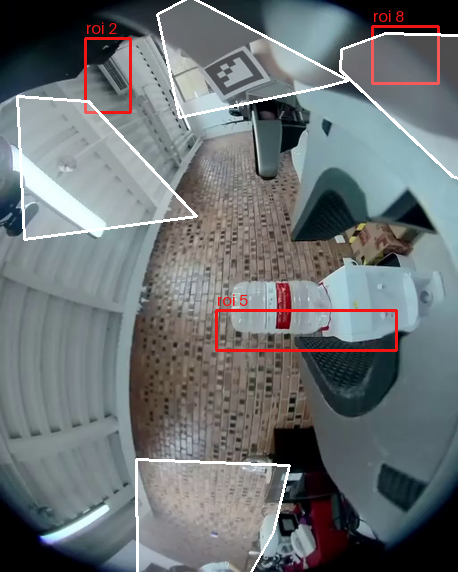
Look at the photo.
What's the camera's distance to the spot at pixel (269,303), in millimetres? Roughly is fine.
515
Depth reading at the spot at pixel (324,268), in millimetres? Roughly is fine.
994
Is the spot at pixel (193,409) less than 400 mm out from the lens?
No
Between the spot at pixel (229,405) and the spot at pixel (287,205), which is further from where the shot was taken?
spot at pixel (287,205)
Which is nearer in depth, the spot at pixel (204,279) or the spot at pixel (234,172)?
spot at pixel (204,279)
